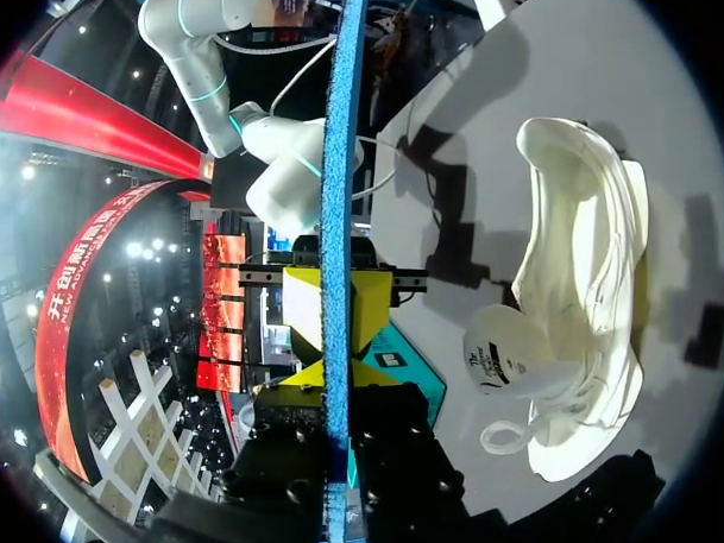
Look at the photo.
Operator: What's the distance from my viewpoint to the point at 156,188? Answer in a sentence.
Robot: That's 363.7 centimetres.
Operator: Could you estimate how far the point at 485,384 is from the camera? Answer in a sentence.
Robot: The camera is 10.1 centimetres from the point at 485,384.
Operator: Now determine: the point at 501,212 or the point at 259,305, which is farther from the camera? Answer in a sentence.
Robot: The point at 259,305 is more distant.
